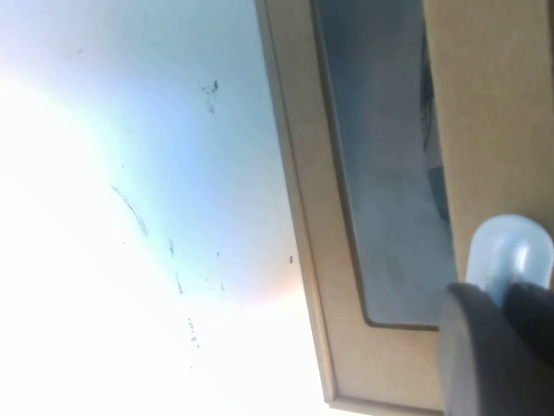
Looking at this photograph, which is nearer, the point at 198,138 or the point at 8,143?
the point at 8,143

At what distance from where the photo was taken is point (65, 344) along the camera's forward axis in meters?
0.187

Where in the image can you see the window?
(385, 176)

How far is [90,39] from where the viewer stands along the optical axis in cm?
20.1

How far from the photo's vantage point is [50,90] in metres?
0.187

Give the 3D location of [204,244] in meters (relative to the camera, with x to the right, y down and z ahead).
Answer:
(-0.031, 0.016, 0.243)

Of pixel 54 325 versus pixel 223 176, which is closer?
pixel 54 325

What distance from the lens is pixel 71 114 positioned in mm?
193

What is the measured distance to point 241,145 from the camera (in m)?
0.273

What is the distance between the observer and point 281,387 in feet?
0.942

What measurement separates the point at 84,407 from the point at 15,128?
9.4 centimetres

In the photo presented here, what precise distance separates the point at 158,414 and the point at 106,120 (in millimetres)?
113

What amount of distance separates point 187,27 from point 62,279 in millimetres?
120

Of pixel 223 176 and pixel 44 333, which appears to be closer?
pixel 44 333

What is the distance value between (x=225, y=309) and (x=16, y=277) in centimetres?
10.0

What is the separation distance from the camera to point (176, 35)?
238 millimetres

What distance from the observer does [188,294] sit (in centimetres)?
23.4

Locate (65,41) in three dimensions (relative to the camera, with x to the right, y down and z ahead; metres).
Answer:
(-0.071, -0.056, 0.193)
